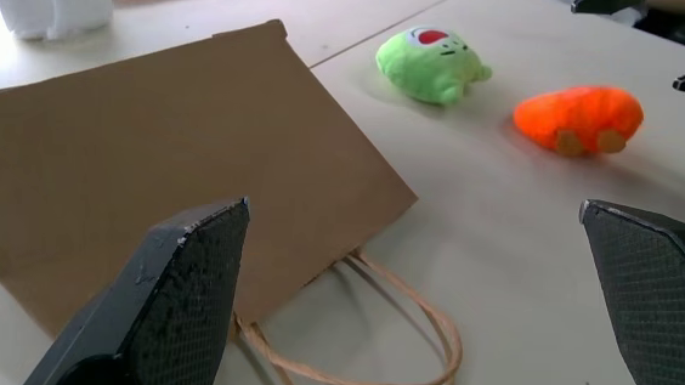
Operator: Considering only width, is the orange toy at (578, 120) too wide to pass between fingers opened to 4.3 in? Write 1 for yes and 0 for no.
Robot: 0
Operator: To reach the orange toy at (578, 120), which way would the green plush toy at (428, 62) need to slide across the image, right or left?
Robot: right
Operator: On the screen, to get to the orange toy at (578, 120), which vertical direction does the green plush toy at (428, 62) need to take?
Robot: down
